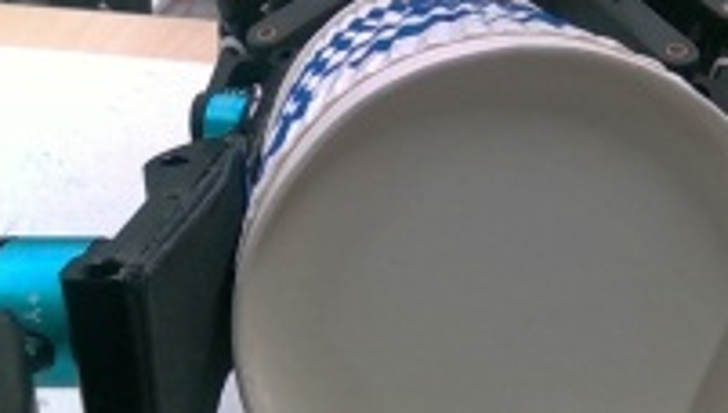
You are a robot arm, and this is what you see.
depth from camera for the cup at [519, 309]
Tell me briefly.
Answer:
Depth: 8.5 cm.
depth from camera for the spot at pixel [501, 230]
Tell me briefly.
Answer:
Depth: 8.2 cm.
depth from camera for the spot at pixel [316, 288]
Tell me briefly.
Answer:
Depth: 8.5 cm.
